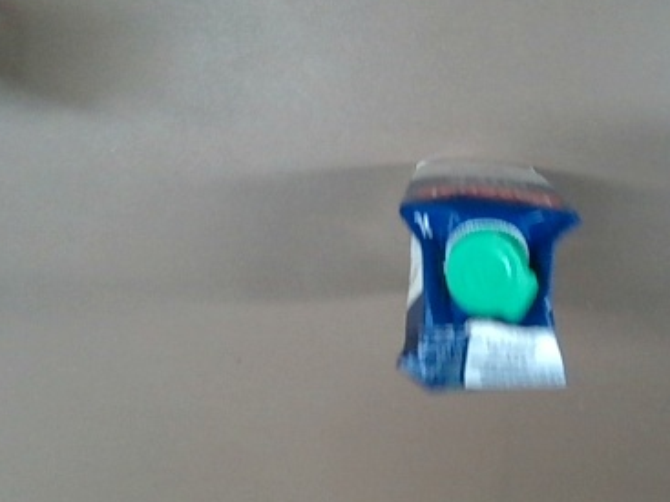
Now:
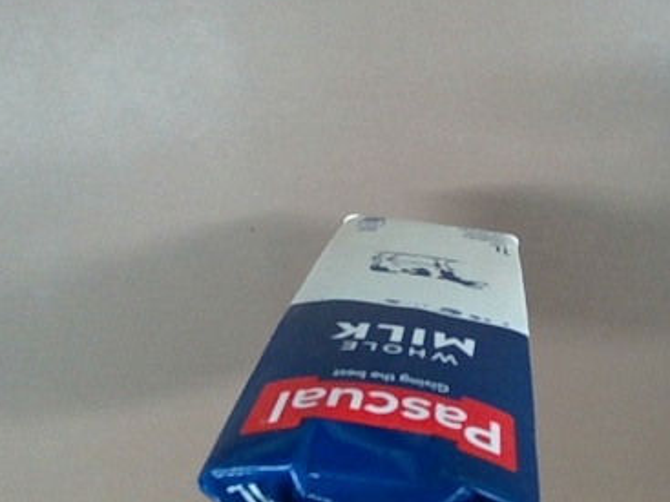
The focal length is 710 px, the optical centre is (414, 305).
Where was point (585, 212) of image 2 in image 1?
out of view
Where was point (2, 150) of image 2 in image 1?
[308, 134]
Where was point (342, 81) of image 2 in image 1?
[627, 119]
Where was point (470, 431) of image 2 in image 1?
moved
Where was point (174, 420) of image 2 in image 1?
[399, 401]
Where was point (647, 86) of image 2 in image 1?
out of view
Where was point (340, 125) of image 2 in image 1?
[616, 157]
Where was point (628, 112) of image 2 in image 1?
out of view
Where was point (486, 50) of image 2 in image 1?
out of view
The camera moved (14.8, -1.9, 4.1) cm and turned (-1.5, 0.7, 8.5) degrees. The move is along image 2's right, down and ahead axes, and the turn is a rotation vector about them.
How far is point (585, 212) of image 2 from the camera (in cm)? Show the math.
In image 1: out of view, so can't triangulate
Depth ≈ 42.0 cm
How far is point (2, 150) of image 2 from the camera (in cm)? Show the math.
In image 1: (308, 134)
Lens distortion: small
Corrected for the turn = (308, 134) rotated by (1.5, -0.7, -8.5) degrees = (273, 132)
Disparity in x = 273 - 2 = 271 px
Pixels from centre = 273 - 414 = -141 px
Depth = (focal length * move right - pixels from centre * move ahead) / disparity = (710 * 14.8 - (-141) * 4.1) / 271 = (10508 - (-578.1)) / 271 = 11086.1 / 271 = 40.9 cm
